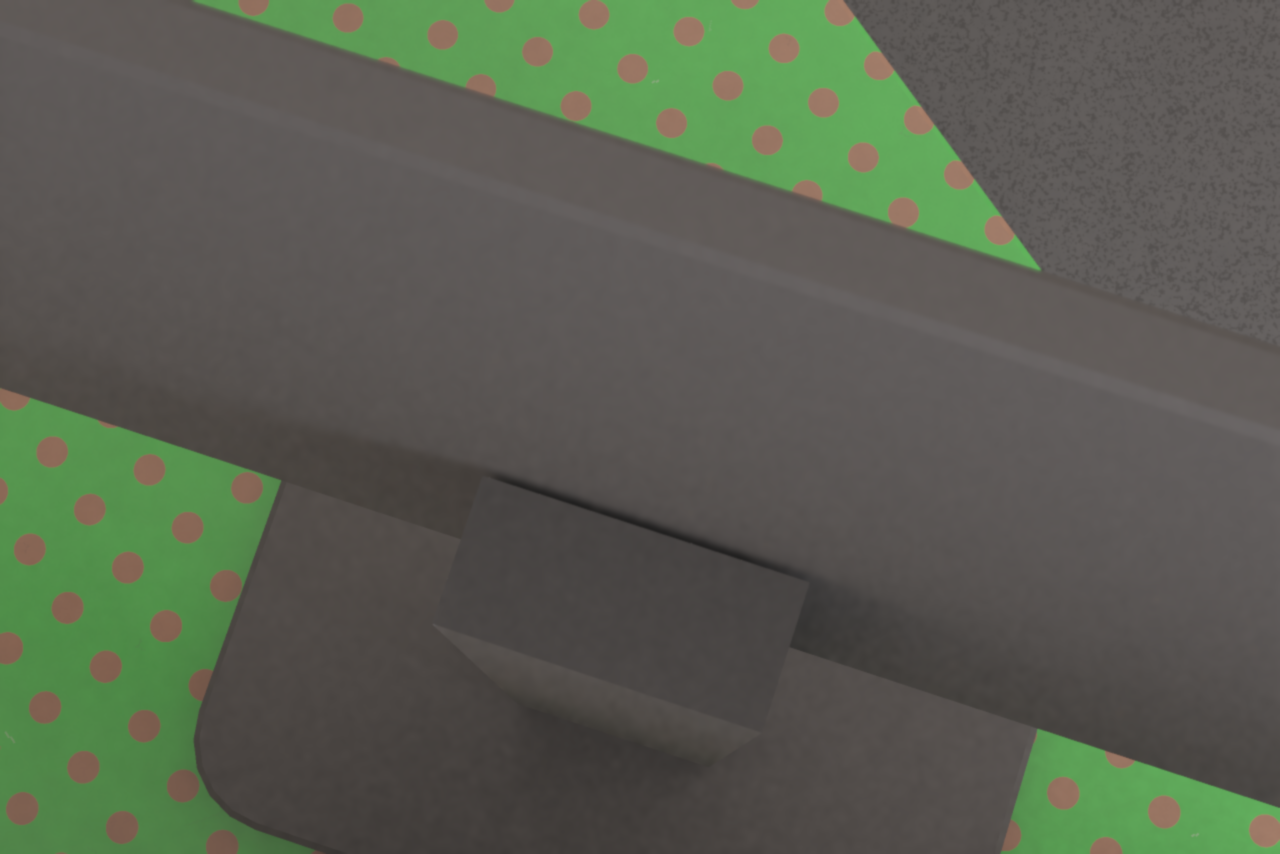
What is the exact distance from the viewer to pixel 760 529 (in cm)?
33.9

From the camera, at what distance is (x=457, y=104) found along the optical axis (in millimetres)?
193

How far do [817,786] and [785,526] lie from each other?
1.035 ft

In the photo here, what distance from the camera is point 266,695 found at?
2.081ft

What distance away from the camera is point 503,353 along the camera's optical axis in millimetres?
266

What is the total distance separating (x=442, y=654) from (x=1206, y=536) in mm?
418

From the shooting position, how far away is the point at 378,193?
20.7 cm

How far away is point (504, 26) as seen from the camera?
676 mm

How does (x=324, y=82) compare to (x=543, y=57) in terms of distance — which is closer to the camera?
(x=324, y=82)

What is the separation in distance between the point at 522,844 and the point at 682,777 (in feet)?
0.154

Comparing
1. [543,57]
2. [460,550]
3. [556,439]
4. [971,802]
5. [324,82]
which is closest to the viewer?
[324,82]

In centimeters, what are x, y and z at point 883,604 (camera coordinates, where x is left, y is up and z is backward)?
(-4.0, -2.9, -37.8)

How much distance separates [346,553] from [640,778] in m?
0.102

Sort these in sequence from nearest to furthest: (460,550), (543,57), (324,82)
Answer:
1. (324,82)
2. (460,550)
3. (543,57)

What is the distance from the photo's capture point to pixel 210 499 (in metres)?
0.653

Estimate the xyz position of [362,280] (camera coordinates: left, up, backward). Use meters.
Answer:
(0.030, 0.016, -0.250)

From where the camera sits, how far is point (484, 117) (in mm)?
193

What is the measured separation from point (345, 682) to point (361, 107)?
1.495 feet

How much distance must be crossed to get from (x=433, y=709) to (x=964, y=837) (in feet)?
0.487

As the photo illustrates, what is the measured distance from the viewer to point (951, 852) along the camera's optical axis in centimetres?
62.8

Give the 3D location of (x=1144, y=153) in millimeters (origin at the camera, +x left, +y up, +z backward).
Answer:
(-305, 166, -1403)

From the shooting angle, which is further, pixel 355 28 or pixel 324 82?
pixel 355 28

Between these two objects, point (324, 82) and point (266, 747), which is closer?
point (324, 82)
